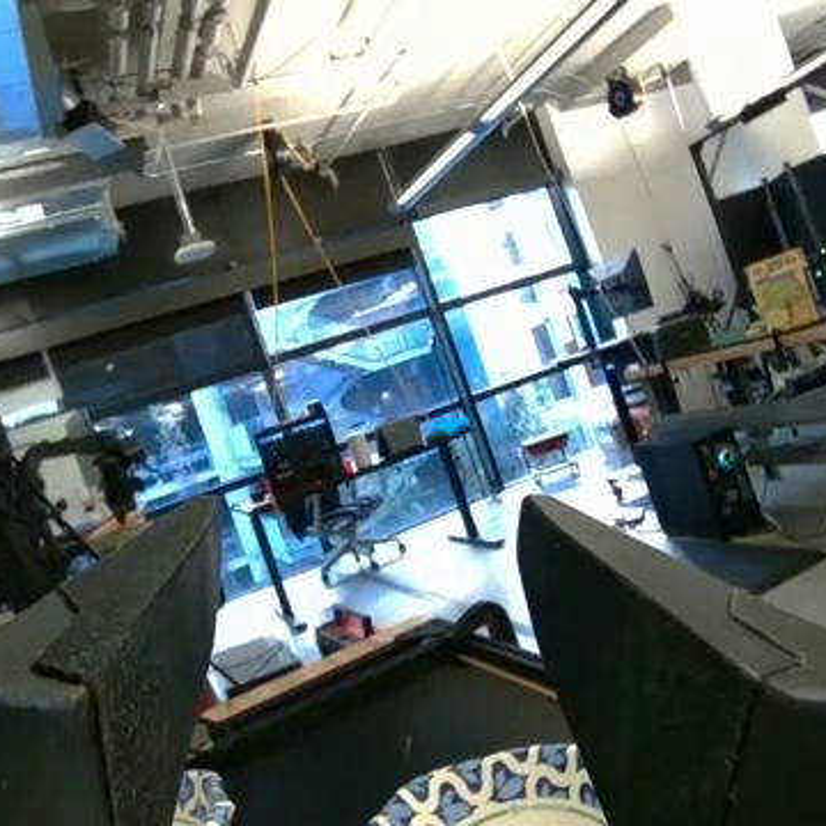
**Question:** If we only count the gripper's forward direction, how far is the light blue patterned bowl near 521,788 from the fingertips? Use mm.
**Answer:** 250mm along the approach axis.

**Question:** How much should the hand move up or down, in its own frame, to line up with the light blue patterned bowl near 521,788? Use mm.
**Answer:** The gripper should go 320mm down.

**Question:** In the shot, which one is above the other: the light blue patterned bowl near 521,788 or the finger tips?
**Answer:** In the shot, the finger tips are above the light blue patterned bowl near 521,788.

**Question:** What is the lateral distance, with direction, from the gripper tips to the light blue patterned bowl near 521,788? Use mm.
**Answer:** 114mm right or so.

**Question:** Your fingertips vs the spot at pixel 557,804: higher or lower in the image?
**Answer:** In the image, the fingertips appear higher than the spot at pixel 557,804.

